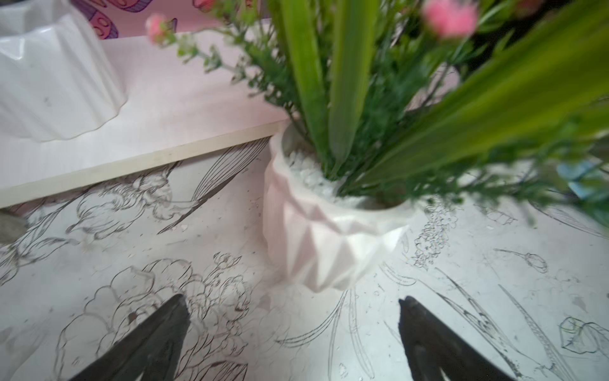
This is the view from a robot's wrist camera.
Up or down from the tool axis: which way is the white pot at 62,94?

You'd move up.

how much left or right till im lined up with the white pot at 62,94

It's 16.0 cm to the left.

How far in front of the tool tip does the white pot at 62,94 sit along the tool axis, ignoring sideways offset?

Still 9.6 cm.

